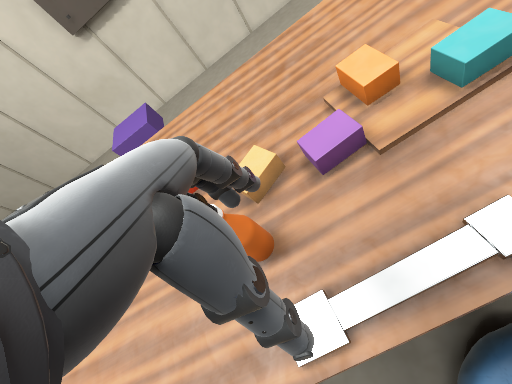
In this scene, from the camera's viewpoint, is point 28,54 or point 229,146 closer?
point 229,146

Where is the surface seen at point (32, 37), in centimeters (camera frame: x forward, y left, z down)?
(216.4, 190.5, -131.7)

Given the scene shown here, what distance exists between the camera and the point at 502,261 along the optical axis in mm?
307

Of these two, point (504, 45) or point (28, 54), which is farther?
point (28, 54)

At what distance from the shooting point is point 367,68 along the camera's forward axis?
0.473 metres

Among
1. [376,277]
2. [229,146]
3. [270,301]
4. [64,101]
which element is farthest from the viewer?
[64,101]

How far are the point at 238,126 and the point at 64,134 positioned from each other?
9.796 ft

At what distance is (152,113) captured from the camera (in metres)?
1.969

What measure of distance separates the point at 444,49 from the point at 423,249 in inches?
12.78

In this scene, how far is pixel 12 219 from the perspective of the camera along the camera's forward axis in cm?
6.5

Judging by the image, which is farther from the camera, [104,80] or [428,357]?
[104,80]

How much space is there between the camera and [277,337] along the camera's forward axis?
0.120 meters

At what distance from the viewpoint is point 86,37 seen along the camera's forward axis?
7.477 feet

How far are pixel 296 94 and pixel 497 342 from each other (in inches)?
33.76

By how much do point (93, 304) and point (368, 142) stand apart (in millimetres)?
490

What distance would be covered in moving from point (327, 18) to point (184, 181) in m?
0.829

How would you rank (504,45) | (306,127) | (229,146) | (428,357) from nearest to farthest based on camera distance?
(504,45), (306,127), (229,146), (428,357)

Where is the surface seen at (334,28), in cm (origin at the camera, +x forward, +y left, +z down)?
(69.1, -21.3, -44.5)

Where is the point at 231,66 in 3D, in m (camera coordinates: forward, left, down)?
(2.546, 0.246, -1.258)

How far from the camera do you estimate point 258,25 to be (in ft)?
8.722

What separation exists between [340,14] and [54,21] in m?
2.582

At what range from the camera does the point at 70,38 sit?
7.377 ft

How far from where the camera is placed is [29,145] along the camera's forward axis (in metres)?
2.766
